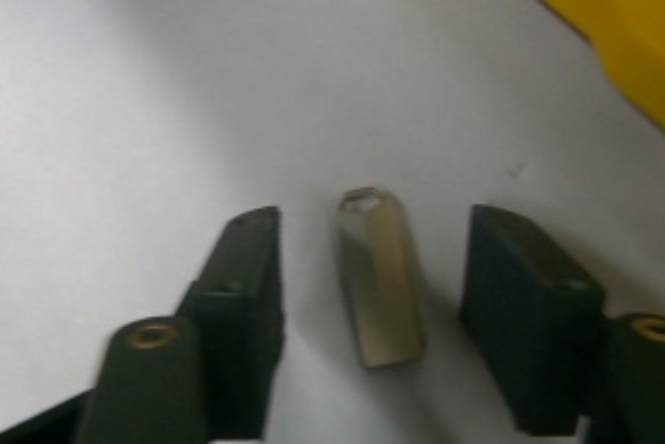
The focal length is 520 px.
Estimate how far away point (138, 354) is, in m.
0.067
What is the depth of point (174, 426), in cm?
5.6
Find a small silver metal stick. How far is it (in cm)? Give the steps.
Pixel: (378, 277)
Edges: (361, 188), (399, 361)
Size in the image = √((399 − 361)² + (361 − 188)²) = 177 px
Real size ≈ 3.9 cm
Depth = focal length × real size ÷ size in the image = 520 × 3.9 ÷ 177 = 11.5 cm
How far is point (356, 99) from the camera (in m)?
0.125
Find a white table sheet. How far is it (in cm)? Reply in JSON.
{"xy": [10, 154], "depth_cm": 13.6}
